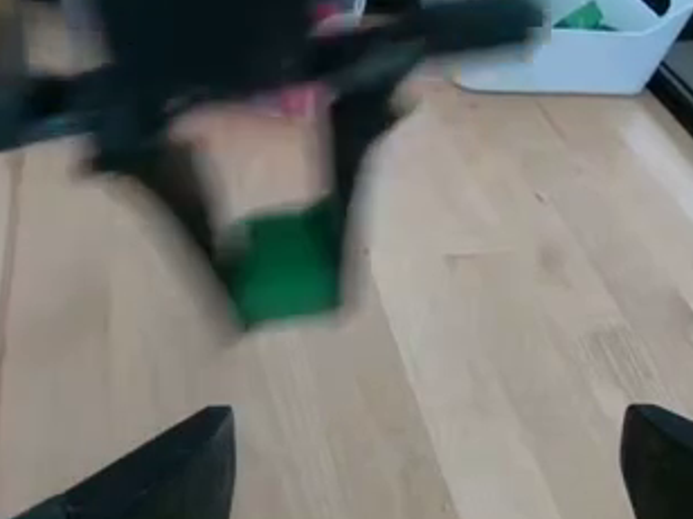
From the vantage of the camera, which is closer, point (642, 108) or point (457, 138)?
point (457, 138)

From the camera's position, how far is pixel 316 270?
233mm

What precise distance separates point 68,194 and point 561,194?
30.0cm

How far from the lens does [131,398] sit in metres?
0.311

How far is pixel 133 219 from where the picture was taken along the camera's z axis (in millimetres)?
396

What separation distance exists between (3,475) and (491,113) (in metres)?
0.399

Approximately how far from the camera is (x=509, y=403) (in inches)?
13.39

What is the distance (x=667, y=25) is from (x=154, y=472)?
569 millimetres

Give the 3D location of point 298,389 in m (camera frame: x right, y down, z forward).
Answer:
(-0.022, 0.059, 0.328)

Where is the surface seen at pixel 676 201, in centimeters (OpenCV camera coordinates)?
(22.2, -3.9, 49.0)

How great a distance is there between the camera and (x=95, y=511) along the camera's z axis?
70mm

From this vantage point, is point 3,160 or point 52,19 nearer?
point 3,160

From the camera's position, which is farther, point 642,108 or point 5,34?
point 642,108

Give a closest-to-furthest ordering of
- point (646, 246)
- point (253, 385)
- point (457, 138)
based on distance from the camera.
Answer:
point (253, 385) < point (646, 246) < point (457, 138)

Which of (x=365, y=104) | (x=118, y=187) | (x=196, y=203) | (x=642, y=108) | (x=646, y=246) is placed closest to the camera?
(x=365, y=104)

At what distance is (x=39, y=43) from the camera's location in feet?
1.677

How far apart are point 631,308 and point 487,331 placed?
0.299ft

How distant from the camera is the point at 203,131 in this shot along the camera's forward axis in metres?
0.465

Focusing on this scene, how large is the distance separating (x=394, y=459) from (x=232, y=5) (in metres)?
0.209

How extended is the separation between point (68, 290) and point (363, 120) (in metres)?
0.207

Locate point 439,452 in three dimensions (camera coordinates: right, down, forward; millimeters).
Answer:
(41, 85, 314)

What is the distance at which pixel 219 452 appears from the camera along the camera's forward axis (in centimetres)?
9.5

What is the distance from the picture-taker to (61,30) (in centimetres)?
52.8
